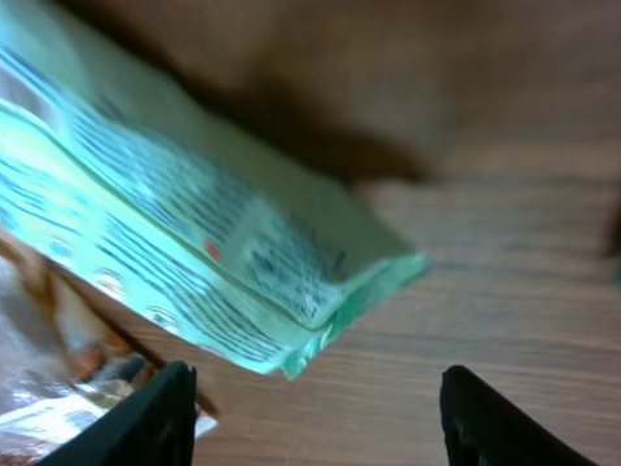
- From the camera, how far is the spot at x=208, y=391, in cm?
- 20.2 centimeters.
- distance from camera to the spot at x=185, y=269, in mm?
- 116 millimeters.
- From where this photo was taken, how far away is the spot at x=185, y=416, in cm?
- 9.0 centimeters.
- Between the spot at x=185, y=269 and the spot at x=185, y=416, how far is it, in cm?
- 3.9 centimeters.
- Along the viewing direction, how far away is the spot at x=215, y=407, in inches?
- 8.2 inches.
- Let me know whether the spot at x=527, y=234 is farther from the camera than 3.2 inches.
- Yes.
